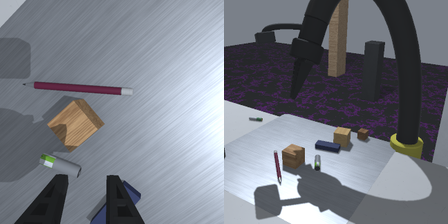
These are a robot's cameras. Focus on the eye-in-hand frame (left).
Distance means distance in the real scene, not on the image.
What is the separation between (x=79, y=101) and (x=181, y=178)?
144 millimetres

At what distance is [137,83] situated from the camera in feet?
0.895

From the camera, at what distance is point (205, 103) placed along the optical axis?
263mm

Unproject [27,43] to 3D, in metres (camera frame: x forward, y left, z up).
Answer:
(0.289, 0.103, 0.084)

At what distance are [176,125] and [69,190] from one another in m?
0.153

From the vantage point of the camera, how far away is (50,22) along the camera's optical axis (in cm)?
28.2

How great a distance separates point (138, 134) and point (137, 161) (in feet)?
0.106

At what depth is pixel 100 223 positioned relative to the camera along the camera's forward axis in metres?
0.282

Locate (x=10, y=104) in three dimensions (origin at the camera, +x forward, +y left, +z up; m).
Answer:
(0.300, 0.129, 0.009)

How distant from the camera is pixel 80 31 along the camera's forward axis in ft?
0.911

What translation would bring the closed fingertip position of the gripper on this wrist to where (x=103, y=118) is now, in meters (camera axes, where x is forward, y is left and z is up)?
(0.152, -0.003, 0.029)

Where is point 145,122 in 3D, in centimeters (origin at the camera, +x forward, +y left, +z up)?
(27.6, -3.8, -1.2)

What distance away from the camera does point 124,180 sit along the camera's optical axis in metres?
0.286

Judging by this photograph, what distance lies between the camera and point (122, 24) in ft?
0.884

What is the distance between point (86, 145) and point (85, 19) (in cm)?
14.8

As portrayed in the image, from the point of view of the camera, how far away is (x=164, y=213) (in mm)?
282

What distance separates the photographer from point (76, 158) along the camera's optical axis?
29.3cm

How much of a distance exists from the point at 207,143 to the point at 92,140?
0.131 metres

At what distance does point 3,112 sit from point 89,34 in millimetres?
147

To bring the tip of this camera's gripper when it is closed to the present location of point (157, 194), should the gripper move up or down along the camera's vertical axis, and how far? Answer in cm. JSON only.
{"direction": "down", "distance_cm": 5.9}
